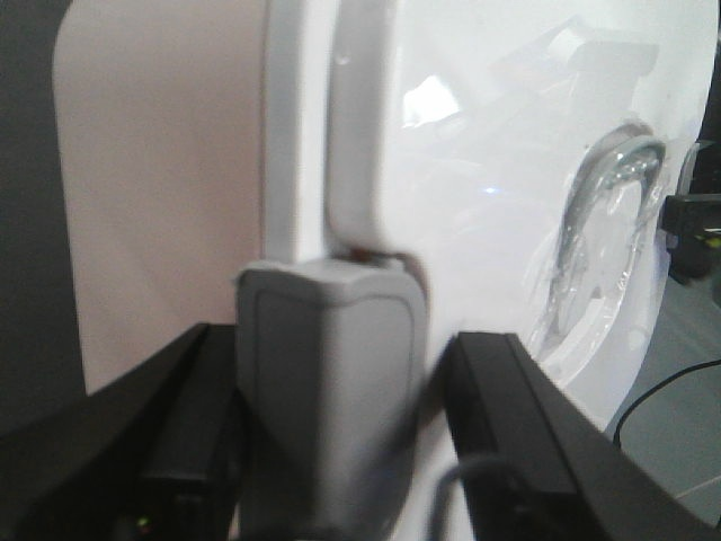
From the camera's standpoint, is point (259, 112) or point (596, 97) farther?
point (596, 97)

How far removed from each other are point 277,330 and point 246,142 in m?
0.03

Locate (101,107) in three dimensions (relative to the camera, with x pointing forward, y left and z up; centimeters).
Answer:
(11.4, 5.0, 2.8)

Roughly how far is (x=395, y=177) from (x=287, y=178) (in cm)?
1.8

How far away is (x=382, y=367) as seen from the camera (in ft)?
0.31

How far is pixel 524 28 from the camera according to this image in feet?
0.39

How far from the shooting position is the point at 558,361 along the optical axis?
229mm

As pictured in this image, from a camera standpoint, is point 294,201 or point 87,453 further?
point 294,201

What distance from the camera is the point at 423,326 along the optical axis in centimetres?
10.3

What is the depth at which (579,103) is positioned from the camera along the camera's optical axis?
0.15m

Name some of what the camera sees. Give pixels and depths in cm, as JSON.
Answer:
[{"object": "white bin", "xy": [484, 148], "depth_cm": 11.7}, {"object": "grey clip", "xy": [321, 395], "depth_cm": 8.9}]

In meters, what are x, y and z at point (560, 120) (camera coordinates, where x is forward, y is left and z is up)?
(0.148, -0.056, 0.033)

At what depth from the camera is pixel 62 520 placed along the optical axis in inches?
2.34

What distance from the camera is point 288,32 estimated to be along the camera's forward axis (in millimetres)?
82

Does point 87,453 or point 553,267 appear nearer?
point 87,453

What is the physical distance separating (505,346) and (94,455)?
0.232 feet

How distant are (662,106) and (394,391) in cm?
18.8

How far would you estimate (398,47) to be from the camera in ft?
0.28
